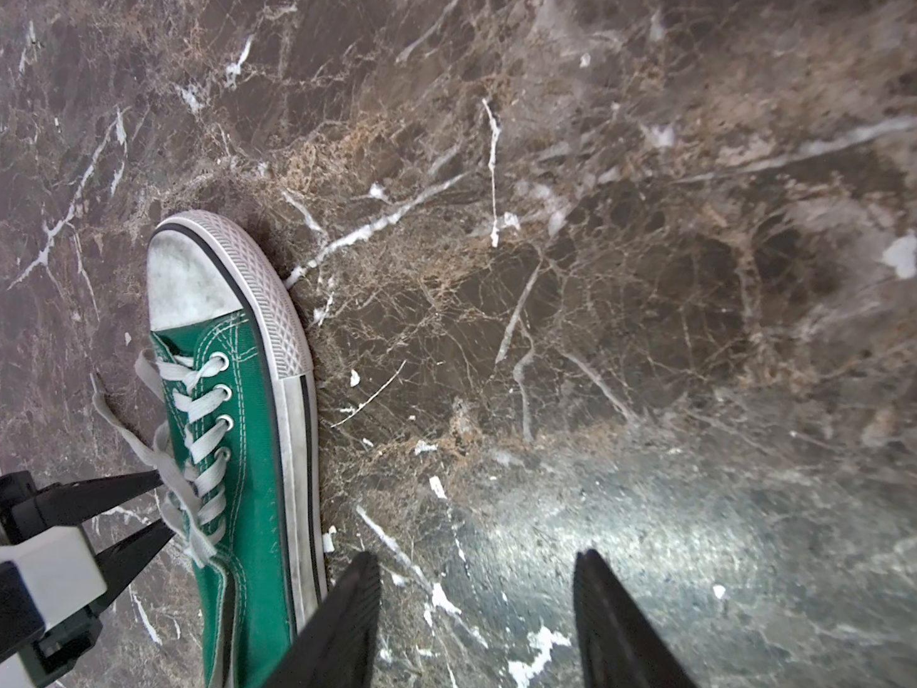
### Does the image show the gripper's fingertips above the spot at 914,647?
Yep

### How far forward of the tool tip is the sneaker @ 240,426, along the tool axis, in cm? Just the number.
12.2

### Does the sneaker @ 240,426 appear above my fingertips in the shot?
Yep

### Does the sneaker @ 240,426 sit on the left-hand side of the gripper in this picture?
Yep

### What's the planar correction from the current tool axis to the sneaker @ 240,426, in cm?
12.5 to the left and 5.7 down

